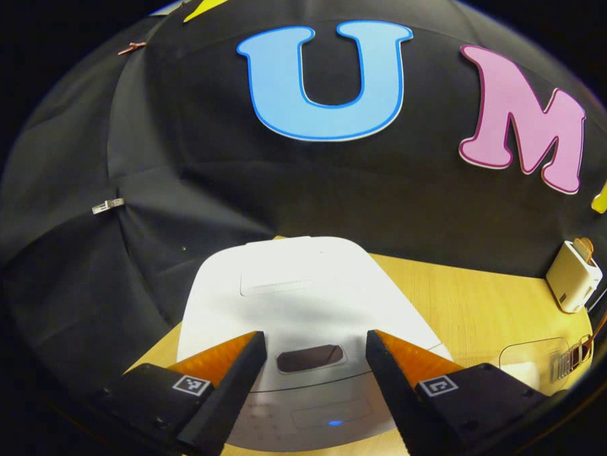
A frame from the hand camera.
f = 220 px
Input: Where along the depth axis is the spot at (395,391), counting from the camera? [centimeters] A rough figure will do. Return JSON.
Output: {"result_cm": 7}
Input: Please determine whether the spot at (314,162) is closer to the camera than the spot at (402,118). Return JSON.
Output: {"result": false}
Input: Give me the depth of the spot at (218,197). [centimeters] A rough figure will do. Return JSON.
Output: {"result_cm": 60}
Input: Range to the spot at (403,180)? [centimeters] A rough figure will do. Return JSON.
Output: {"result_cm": 38}
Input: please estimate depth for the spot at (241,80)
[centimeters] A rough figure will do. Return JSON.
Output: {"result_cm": 34}
